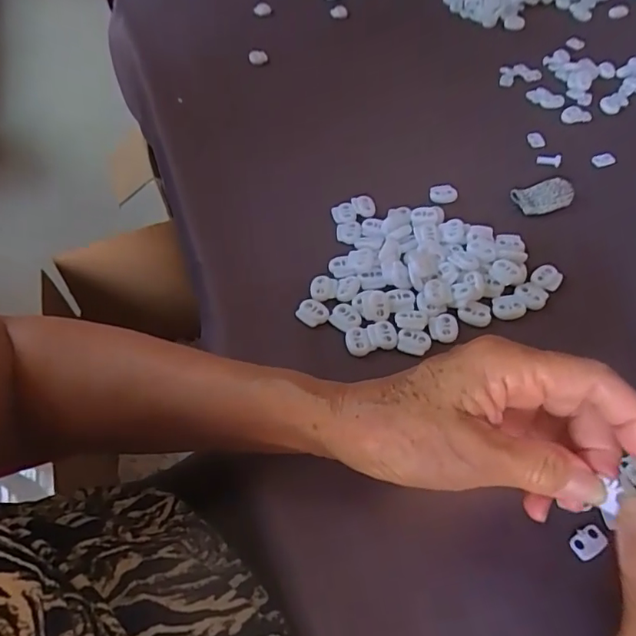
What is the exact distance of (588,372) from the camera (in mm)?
218

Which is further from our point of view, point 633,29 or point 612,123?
point 633,29

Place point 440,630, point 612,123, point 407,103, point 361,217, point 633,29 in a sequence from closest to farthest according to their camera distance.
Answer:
point 440,630 → point 361,217 → point 612,123 → point 633,29 → point 407,103

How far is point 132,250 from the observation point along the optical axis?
794mm

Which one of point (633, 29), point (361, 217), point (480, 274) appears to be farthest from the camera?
point (633, 29)

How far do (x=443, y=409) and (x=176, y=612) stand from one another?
16.5cm

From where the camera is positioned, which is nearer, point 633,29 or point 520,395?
point 520,395

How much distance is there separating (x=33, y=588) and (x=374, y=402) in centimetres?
15.2

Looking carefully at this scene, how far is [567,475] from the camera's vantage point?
22.1cm

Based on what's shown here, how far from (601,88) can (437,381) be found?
46.2cm

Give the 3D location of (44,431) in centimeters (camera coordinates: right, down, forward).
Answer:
(-15.1, 6.3, 29.3)

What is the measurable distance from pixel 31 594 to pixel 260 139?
76.2 centimetres

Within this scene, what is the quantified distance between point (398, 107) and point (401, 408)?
734mm

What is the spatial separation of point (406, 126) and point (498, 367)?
720mm

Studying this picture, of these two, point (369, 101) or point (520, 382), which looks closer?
point (520, 382)

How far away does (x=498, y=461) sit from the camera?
0.217 meters

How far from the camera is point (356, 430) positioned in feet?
0.770

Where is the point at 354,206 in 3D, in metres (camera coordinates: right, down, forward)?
(0.030, -0.092, 0.437)

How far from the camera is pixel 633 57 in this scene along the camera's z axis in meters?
0.561

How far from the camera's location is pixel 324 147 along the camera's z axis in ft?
2.834

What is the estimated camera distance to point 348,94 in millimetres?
839

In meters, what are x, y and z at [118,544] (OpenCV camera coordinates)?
(-0.107, 0.122, 0.285)

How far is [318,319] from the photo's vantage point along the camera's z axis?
372mm
